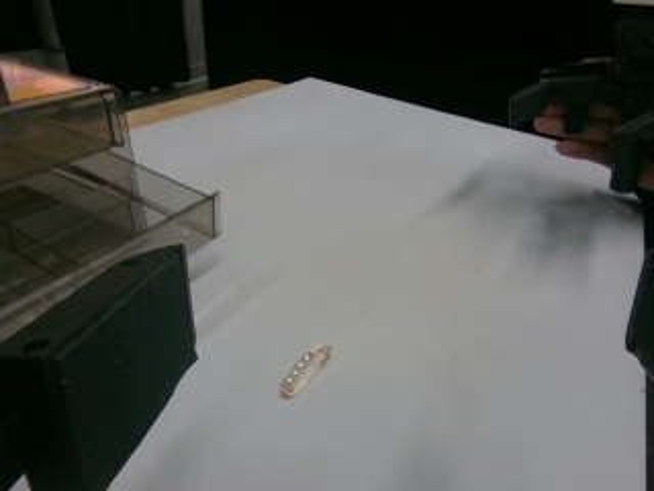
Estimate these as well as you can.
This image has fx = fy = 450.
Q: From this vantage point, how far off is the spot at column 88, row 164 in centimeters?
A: 27.1
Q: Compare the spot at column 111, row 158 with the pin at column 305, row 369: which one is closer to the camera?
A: pin at column 305, row 369
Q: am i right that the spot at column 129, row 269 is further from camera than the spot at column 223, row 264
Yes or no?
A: No
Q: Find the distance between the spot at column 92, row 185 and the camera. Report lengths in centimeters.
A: 27.6
